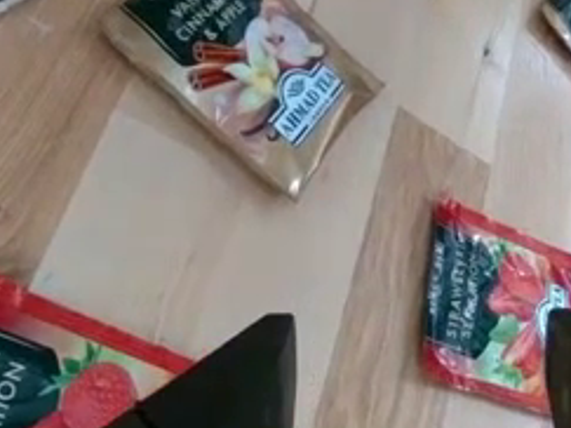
Euclidean the point at (186, 309)–the pale sachet at (240, 59)	79 millimeters
distance camera to the point at (210, 386)	82 millimeters
lens-to-pale sachet at (240, 59) distance	238 millimeters
farther object (the point at (473, 146) | the point at (236, 125))	the point at (473, 146)
the point at (534, 165) to the point at (207, 196) depth separation	76 millimeters
